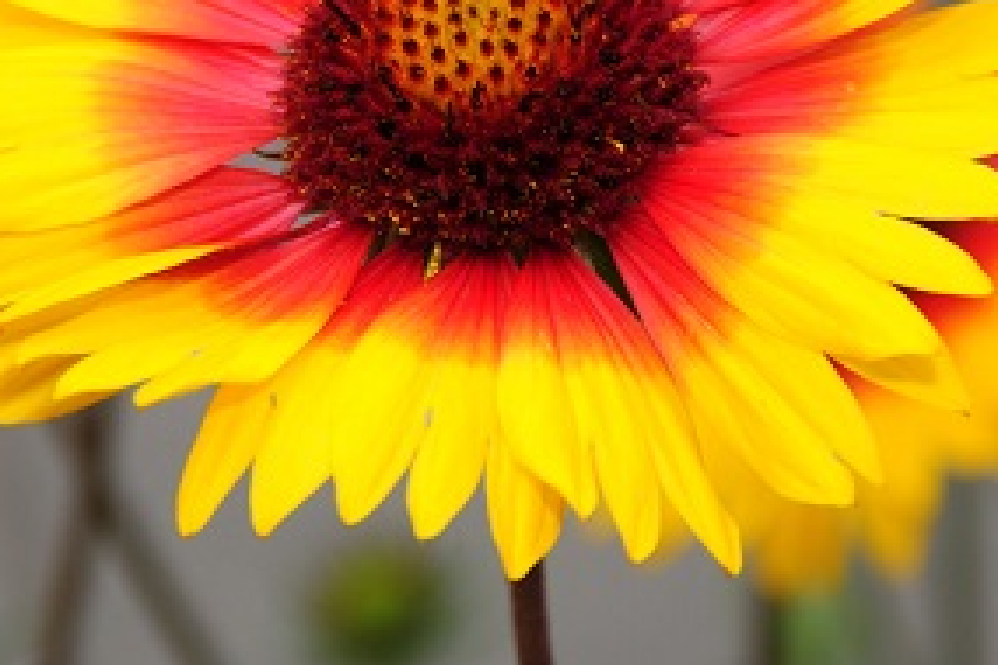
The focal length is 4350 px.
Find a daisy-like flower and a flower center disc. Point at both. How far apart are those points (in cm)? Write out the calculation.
Daisy-like flower: pixel (488, 64), depth ≈ 26.5 cm
Flower center disc: pixel (484, 78), depth ≈ 26.5 cm
Gap in the image plane ≈ 0.1 cm
Depth gap = 26.5 - 26.5 = 0.0 cm
Straight-line distance = √(gap in the image plane² + depth gap²) = √(0.1² + 0.0²) = 0.1 cm
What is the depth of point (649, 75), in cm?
26.4
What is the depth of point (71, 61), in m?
0.26
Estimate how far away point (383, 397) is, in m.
0.24
